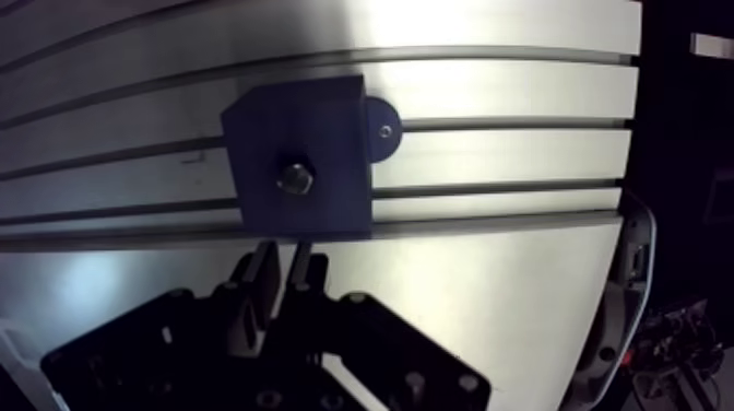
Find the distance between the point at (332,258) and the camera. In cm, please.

around 32.1 centimetres

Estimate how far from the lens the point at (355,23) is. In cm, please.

around 24.5 centimetres

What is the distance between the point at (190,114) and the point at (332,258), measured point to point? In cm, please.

around 15.2 centimetres

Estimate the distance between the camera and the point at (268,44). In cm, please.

around 25.2 centimetres

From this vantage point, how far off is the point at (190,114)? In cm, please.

around 27.5 centimetres

